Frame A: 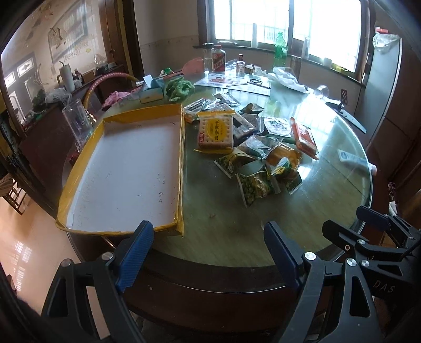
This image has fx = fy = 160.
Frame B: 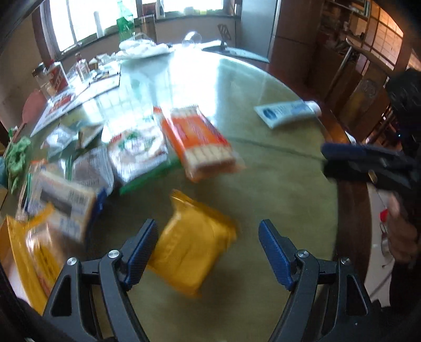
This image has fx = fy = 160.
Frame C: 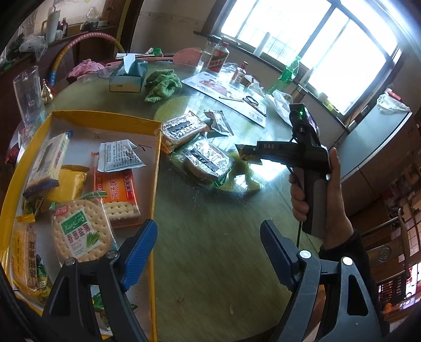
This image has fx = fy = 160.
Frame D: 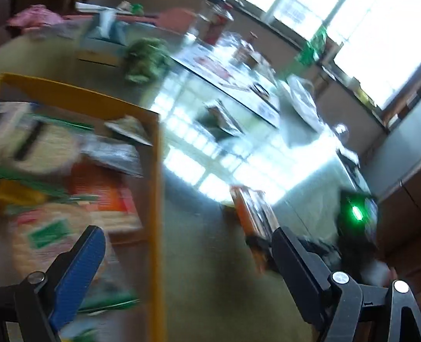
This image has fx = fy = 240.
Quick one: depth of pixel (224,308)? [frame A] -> It's about 174 mm away.
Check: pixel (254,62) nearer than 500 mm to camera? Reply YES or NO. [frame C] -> NO.
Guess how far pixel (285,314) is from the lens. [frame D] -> The camera is 293 mm from pixel (285,314).
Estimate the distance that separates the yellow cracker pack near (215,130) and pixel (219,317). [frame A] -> Approximately 326 mm.
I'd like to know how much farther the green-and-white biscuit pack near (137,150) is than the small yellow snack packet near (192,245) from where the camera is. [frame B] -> Roughly 62 mm farther from the camera.
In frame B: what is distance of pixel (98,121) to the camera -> 239 mm from the camera.
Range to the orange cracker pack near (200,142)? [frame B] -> About 164 mm from the camera.
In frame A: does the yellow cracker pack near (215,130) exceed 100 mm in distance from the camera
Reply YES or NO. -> YES.
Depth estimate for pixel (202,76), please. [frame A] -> 711 mm from the camera.
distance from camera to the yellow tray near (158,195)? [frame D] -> It's about 223 mm away.
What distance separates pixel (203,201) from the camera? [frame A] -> 284 mm from the camera.
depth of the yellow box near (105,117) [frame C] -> The depth is 219 mm.
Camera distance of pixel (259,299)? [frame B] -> Roughly 135 mm from the viewpoint.
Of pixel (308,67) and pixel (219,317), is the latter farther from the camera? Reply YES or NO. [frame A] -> NO.
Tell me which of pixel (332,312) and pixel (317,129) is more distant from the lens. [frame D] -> Pixel (317,129) lies farther out.
